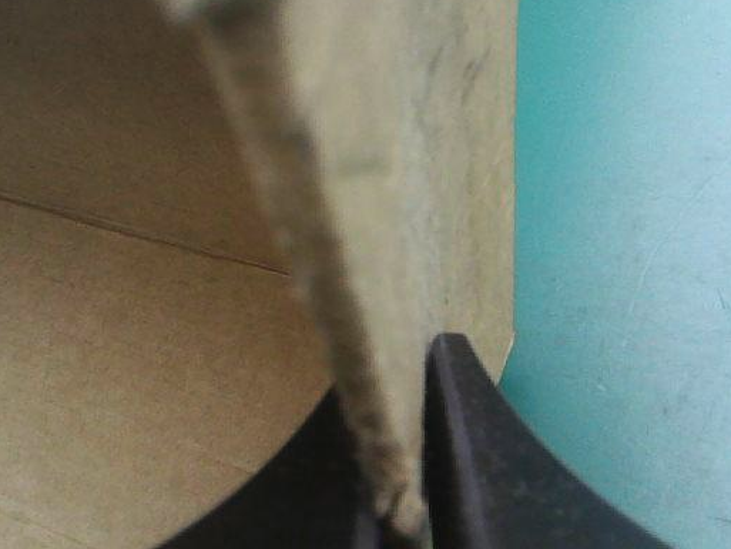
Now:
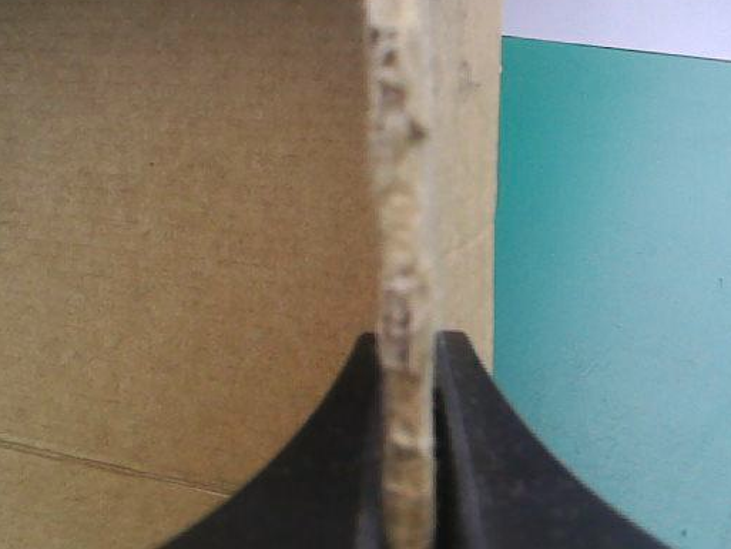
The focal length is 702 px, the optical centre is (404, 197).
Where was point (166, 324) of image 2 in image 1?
out of view
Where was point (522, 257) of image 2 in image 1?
[570, 2]
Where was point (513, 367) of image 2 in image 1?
[568, 175]
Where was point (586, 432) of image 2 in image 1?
[726, 271]
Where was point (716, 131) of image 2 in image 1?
out of view
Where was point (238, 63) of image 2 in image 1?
out of view
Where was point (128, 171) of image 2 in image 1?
out of view
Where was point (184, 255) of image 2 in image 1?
out of view
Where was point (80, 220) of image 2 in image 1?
out of view
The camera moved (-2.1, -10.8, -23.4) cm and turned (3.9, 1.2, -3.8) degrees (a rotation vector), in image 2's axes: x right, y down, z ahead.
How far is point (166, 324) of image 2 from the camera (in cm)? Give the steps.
Same point in image 1: out of view, so can't triangulate
Depth by eye ≈ 18.1 cm
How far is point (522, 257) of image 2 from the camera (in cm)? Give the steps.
Same point in image 1: (570, 2)
Lens distortion: small
Corrected for the turn = (570, 2) rotated by (-3.9, -1.2, 3.8) degrees = (563, 64)
Disparity in y = 64 - 257 = -193 px
Pixels from centre = 64 - 197 = -133 px
Depth = (focal length × move down - pixels from centre × move ahead) / disparity = (702 × (-10.8) - (-133) × (-23.4)) / (-193) = (-7581.6 - 3112.2) / (-193) = -10693.8 / (-193) = 55.4 cm
